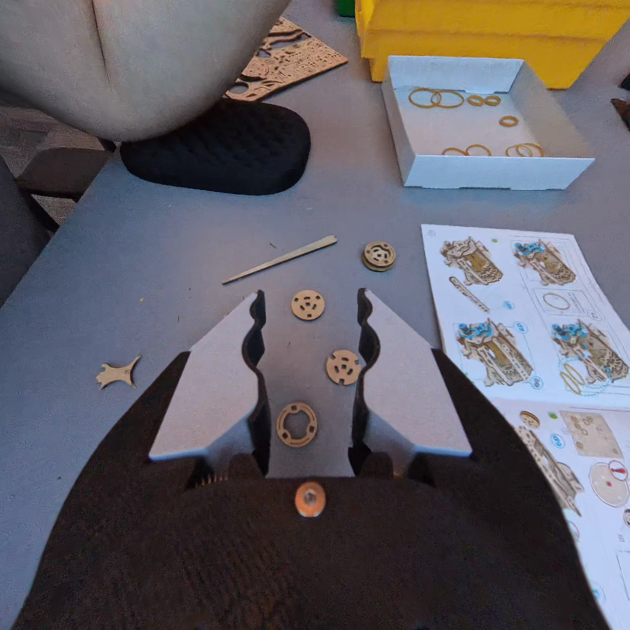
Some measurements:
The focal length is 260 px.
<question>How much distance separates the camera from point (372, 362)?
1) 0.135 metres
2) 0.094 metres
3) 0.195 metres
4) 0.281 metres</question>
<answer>2) 0.094 metres</answer>
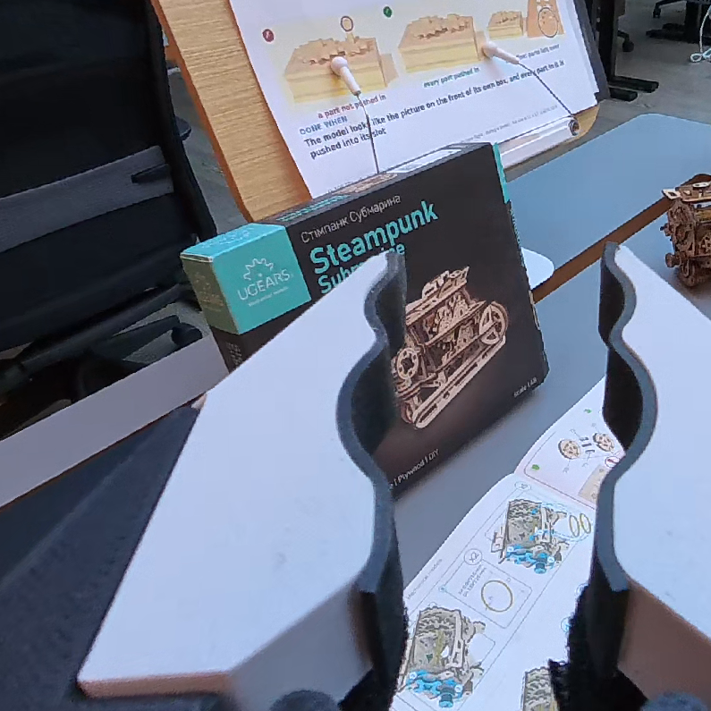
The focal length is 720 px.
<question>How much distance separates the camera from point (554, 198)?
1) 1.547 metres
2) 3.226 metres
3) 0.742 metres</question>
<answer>3) 0.742 metres</answer>
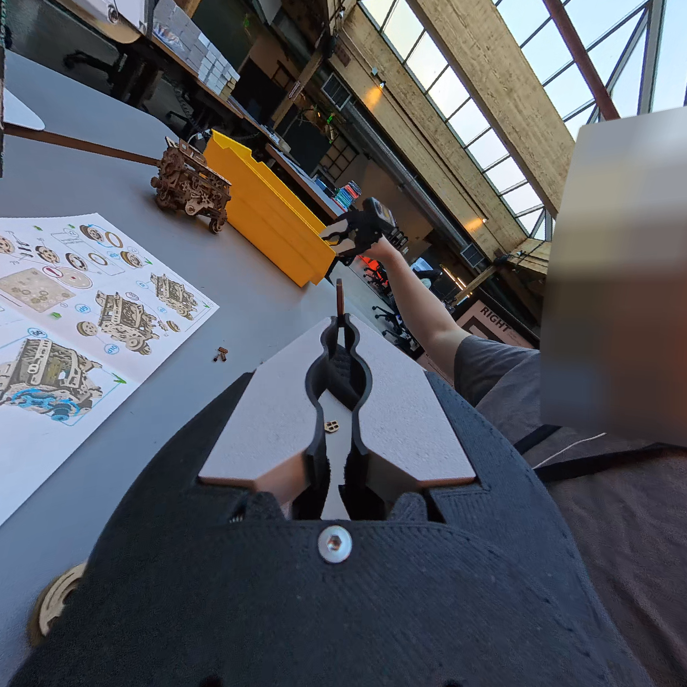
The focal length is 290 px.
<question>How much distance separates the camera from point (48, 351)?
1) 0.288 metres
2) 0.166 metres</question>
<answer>2) 0.166 metres</answer>
